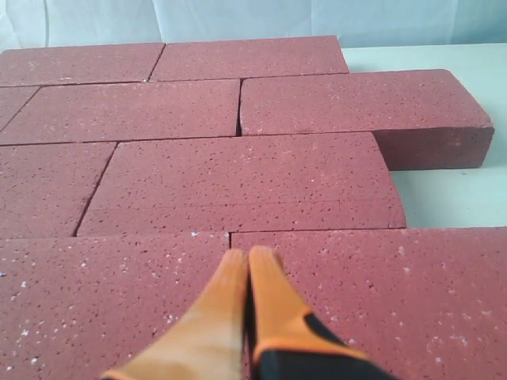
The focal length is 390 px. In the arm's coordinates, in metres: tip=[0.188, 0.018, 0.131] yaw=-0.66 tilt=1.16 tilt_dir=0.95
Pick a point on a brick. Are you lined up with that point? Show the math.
Brick: pixel (428, 124)
Where the gripper would land if it went straight down: below the picture
Offset right in the picture ≈ 0.156 m
Offset up in the picture ≈ 0.228 m
Picture right, in the arm's axes = (cos(yaw), sin(yaw)) = (cos(-0.66), sin(-0.66)) = (0.790, -0.613)
Picture up, in the arm's axes = (-sin(yaw), cos(yaw)) = (0.613, 0.790)
Move = offset right × picture right + offset up × picture up = 0.156 × (0.790, -0.613) + 0.228 × (0.613, 0.790) = (0.263, 0.084) m
New position = tip + move = (0.188, 0.018) + (0.263, 0.084) = (0.451, 0.102) m
Length of the move = √(0.263² + 0.084²) = 0.276 m
Lined up (within 0.02 m)? 0.276 ≥ 0.02, so no
